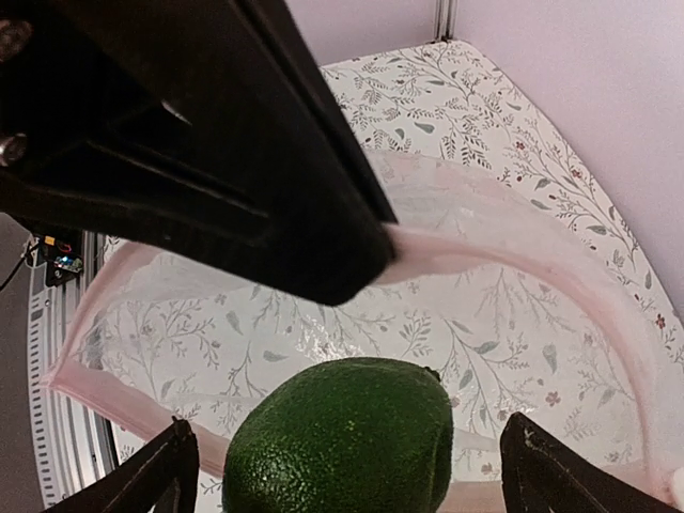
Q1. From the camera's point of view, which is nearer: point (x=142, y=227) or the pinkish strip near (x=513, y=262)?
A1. Point (x=142, y=227).

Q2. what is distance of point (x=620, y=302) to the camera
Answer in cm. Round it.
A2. 35 cm.

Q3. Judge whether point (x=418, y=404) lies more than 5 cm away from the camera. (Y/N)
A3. Y.

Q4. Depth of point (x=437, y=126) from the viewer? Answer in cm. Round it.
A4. 50 cm.

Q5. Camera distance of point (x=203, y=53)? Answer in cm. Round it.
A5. 3 cm.

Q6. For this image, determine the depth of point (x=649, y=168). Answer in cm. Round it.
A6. 34 cm.

